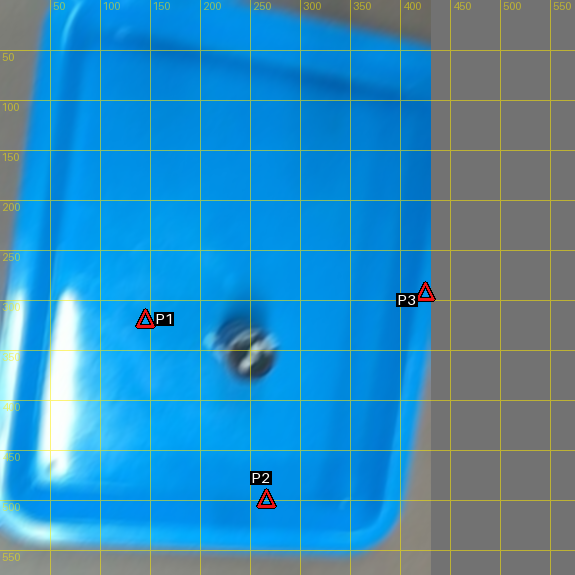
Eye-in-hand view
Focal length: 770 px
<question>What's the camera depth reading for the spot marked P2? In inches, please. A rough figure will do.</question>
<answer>approximately 20 inches</answer>
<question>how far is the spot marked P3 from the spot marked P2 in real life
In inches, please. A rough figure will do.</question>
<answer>approximately 7 inches</answer>
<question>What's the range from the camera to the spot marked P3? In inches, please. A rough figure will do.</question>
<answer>approximately 19 inches</answer>
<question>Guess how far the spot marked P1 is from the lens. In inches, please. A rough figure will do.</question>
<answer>approximately 19 inches</answer>
